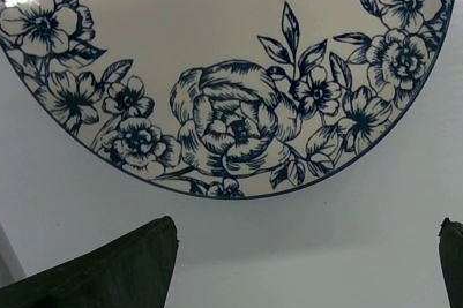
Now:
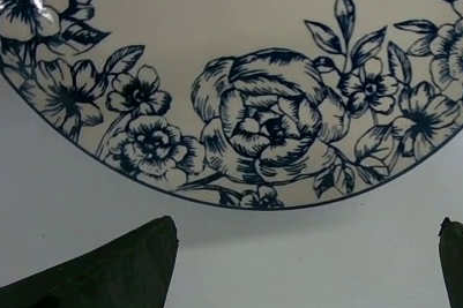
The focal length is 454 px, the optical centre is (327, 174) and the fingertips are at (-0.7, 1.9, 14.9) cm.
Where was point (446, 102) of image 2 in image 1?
[381, 102]
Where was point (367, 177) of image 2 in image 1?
[315, 170]
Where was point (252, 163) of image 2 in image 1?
[219, 159]
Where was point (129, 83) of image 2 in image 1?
[121, 90]
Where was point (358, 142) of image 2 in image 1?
[309, 140]
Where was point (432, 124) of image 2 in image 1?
[370, 122]
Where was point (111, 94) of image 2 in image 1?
[106, 99]
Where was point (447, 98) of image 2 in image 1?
[382, 99]
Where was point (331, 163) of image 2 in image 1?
[286, 159]
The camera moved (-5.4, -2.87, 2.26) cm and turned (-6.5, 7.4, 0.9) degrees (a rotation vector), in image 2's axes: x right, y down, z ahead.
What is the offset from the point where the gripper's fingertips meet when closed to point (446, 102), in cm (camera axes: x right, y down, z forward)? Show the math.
Same point in image 1: (381, 102)
Lens distortion: small
Without the rotation = (381, 102) rotated by (6.5, -7.4, -0.9) degrees = (321, 48)
Parallax in x = 321 - 446 = -125 px
Pixels from centre = 321 - 327 = -6 px
Depth = (focal length × move right - pixels from centre × move ahead) / parallax = (454 × (-5.4) - (-6) × 2.26) / (-125) = (-2451.6 - (-13.56)) / (-125) = -2438.04 / (-125) = 19.5 cm
Right of the camera = (x - centre x) × depth / focal length = (446 - 327) × 19.5 / 454 = 5.1 cm
Down from the camera = (y - centre y) × depth / focal length = (102 - 174) × 19.5 / 454 = -3.1 cm
Offset = (right, down, depth) - fingertips = (5.1, -3.1, 19.5) - (-0.7, 1.9, 14.9) = (5.8, -5.0, 4.6) cm
Would the fingertips close on that exact spot? no
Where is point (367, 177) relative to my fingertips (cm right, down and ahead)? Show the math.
Same point in image 1: (315, 170)
Lens distortion: small
Without the rotation = (315, 170) rotated by (6.5, -7.4, -0.9) degrees = (255, 118)
Parallax in x = 255 - 367 = -112 px
Pixels from centre = 255 - 327 = -72 px
Depth = (focal length × move right - pixels from centre × move ahead) / parallax = (454 × (-5.4) - (-72) × 2.26) / (-112) = (-2451.6 - (-162.72)) / (-112) = -2288.88 / (-112) = 20.4 cm
Right of the camera = (x - centre x) × depth / focal length = (367 - 327) × 20.4 / 454 = 1.8 cm
Down from the camera = (y - centre y) × depth / focal length = (177 - 174) × 20.4 / 454 = 0.1 cm
Offset = (right, down, depth) - fingertips = (1.8, 0.1, 20.4) - (-0.7, 1.9, 14.9) = (2.5, -1.8, 5.5) cm
Would the fingertips close on that exact spot? no
